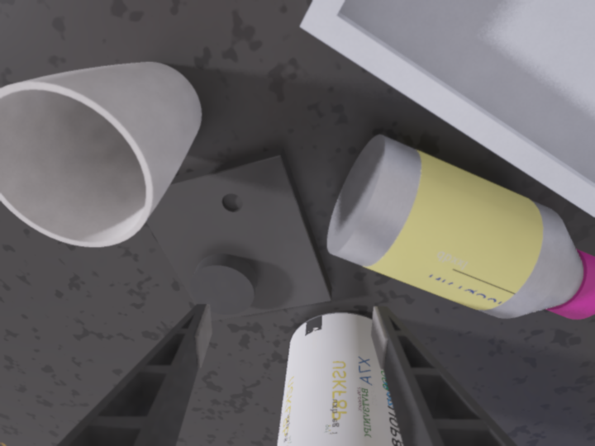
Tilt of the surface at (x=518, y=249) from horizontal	35 degrees
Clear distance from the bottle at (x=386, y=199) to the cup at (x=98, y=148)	3 in
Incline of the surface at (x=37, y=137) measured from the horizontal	85 degrees
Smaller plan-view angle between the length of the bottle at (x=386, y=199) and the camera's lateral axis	22 degrees
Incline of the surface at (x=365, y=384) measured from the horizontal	90 degrees
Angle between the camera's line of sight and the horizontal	58 degrees
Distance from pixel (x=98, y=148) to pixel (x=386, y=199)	5 in
